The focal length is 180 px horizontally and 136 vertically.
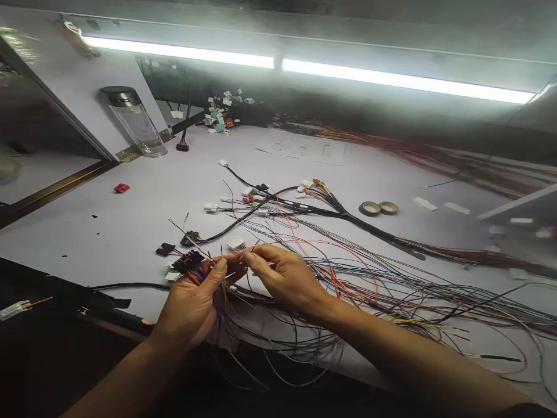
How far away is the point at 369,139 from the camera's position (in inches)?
28.56

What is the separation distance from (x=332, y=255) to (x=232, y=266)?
0.624ft

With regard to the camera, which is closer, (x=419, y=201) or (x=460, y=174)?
(x=419, y=201)

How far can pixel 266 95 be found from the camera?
2.622ft

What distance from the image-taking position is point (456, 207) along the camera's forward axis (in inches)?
19.49

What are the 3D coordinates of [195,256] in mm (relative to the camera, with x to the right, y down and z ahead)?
(-110, 84, 239)

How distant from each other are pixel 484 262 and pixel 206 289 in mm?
538

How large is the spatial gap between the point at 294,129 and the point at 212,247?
67.4 cm

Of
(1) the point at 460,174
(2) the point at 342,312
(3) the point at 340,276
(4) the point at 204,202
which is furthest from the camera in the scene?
(1) the point at 460,174

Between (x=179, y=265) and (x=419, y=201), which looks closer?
(x=179, y=265)

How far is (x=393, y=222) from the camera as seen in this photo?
0.45m

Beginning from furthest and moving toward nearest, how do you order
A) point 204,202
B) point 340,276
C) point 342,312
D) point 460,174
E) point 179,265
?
point 460,174, point 204,202, point 340,276, point 179,265, point 342,312

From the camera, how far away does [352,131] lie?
2.480 feet

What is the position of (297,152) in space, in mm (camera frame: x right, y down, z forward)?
(62, -256, 619)

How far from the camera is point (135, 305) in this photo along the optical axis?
273 millimetres

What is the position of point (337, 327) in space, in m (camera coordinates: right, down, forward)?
(0.060, 0.162, 0.192)

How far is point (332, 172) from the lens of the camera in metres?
0.54

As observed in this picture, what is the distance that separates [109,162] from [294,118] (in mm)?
708

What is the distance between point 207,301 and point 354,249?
288mm

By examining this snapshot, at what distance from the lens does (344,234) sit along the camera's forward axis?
0.39m

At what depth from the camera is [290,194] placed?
18.50 inches

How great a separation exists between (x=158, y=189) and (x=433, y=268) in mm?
643
